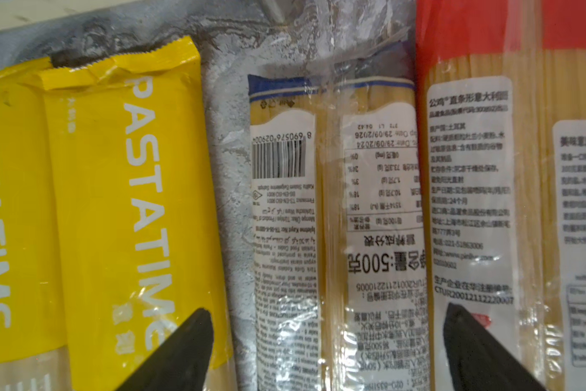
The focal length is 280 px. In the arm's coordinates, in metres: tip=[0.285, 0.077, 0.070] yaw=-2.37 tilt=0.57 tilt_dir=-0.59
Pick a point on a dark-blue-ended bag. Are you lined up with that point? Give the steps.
Dark-blue-ended bag: pixel (334, 199)
Spot straight below the gripper: (339, 291)
Gap right in the image ≈ -0.003 m
Gap up in the image ≈ 0.039 m
Image right, in the arm's axes = (cos(yaw), sin(yaw)) = (cos(-2.37), sin(-2.37)) = (-0.717, -0.697)
Image up, in the arm's axes = (-sin(yaw), cos(yaw)) = (0.697, -0.717)
Move = gap right × image right + gap up × image up = -0.003 × (-0.717, -0.697) + 0.039 × (0.697, -0.717) = (0.029, -0.026) m
Target = tip + move = (0.285, 0.077) + (0.029, -0.026) = (0.314, 0.051) m
Distance to move = √(0.029² + (-0.026)²) = 0.039 m
Lined up (within 0.02 m)? 0.039 ≥ 0.02, so no
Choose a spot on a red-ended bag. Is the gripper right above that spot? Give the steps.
Red-ended bag: pixel (512, 134)
Spot straight below the gripper: (339, 291)
Gap right in the image ≈ 0.077 m
Gap up in the image ≈ 0.066 m
Image right, in the arm's axes = (cos(yaw), sin(yaw)) = (cos(-2.37), sin(-2.37)) = (-0.717, -0.697)
Image up, in the arm's axes = (-sin(yaw), cos(yaw)) = (0.697, -0.717)
Move = gap right × image right + gap up × image up = 0.077 × (-0.717, -0.697) + 0.066 × (0.697, -0.717) = (-0.009, -0.101) m
Target = tip + move = (0.285, 0.077) + (-0.009, -0.101) = (0.276, -0.024) m
Distance to move = √((-0.009)² + (-0.101)²) = 0.101 m
Lined up (within 0.02 m)? 0.101 ≥ 0.02, so no
